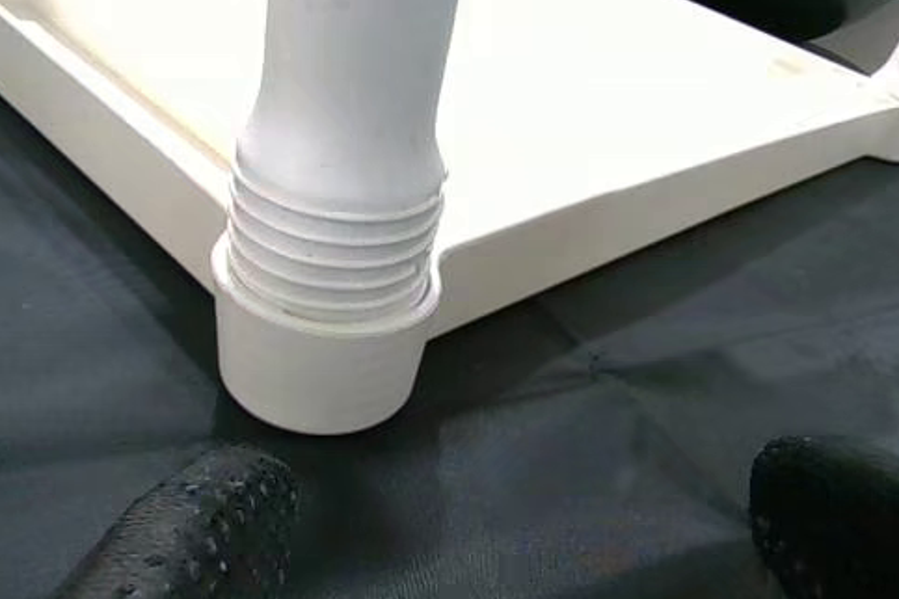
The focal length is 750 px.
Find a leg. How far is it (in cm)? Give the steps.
Position in the image: (341, 239)
Opposite edges: (231, 184), (442, 200)
Size in pixels = sqrt((442 - 231)^2 + (200 - 184)^2) = 212 px
Real size: about 4.6 cm
Distance from the camera = focal length * real size / size in pixels = 750 * 4.6 / 212 = 16.3 cm
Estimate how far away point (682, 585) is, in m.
0.183
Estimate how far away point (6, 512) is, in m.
0.160
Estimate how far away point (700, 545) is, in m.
0.193
